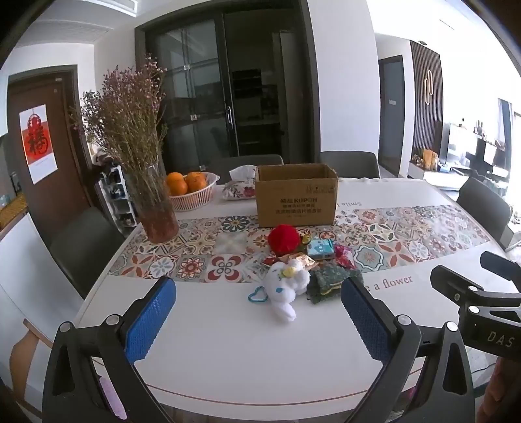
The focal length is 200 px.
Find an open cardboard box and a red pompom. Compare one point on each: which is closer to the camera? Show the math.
Open cardboard box: at (296, 198), depth ≈ 54.9 cm
Red pompom: at (283, 239), depth ≈ 46.1 cm
Depths: 46.1 < 54.9
Closer: red pompom
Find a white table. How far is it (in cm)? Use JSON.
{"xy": [228, 358], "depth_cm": 29.0}
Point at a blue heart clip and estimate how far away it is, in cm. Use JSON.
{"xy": [257, 294], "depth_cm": 40.9}
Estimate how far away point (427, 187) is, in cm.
77.2
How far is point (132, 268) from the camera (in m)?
0.500
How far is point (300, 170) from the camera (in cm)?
64.6
